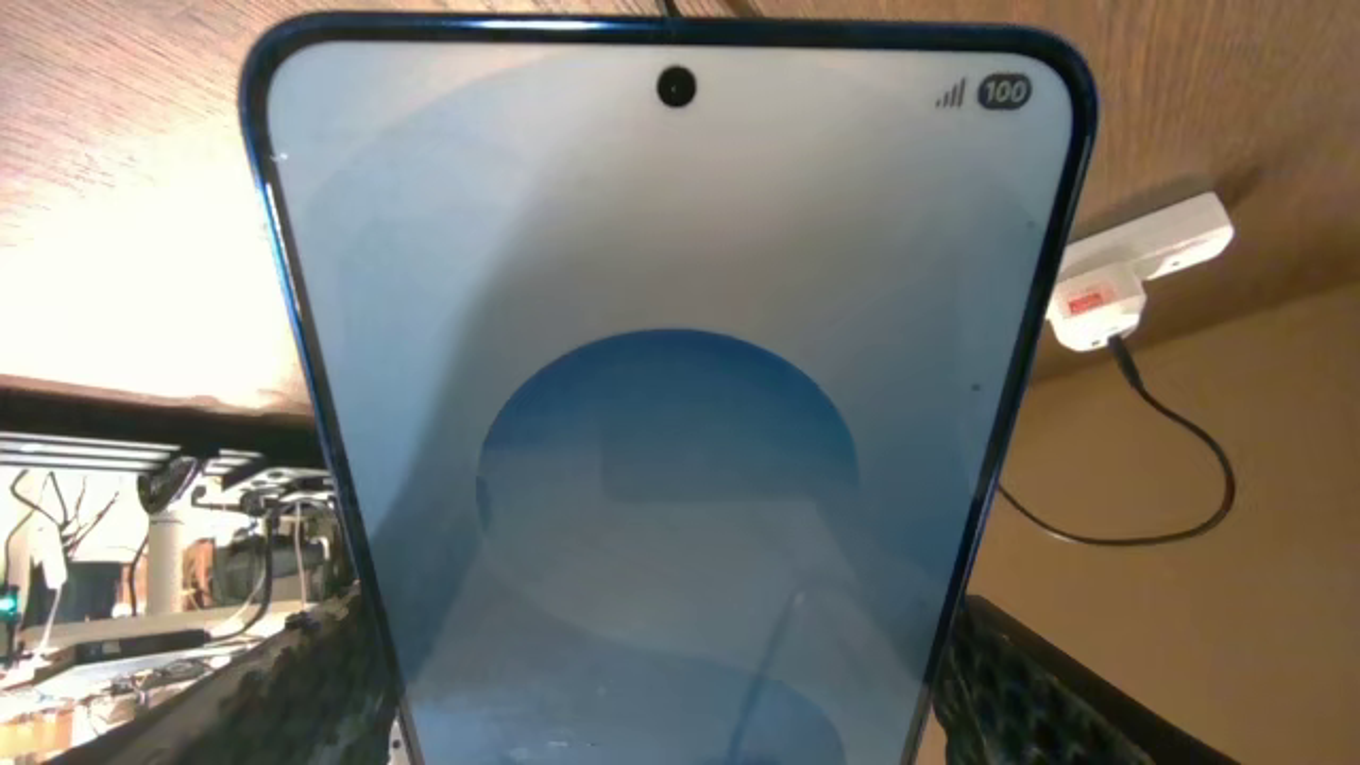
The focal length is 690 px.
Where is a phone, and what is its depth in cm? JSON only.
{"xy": [668, 241], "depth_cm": 6.9}
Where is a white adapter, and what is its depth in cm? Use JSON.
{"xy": [1178, 236], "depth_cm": 40.3}
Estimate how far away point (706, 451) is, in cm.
8.0
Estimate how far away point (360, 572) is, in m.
0.086
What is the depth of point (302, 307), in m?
0.071
